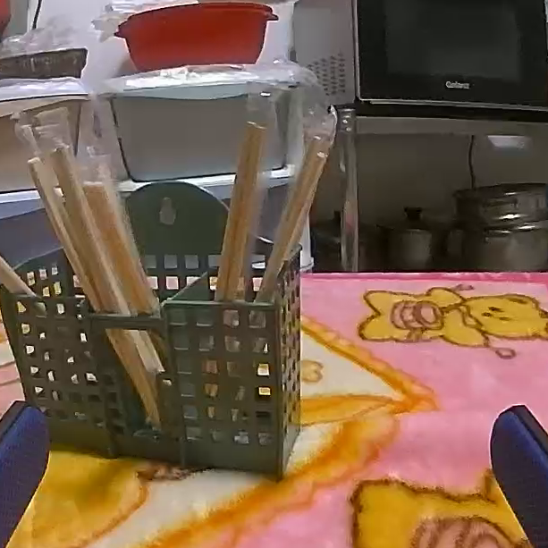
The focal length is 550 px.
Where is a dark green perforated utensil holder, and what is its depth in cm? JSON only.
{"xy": [231, 355], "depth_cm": 28.2}
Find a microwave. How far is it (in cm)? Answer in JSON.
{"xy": [386, 36], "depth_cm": 89.2}
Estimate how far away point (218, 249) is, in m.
0.34
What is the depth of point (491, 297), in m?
0.58
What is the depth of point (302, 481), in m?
0.29
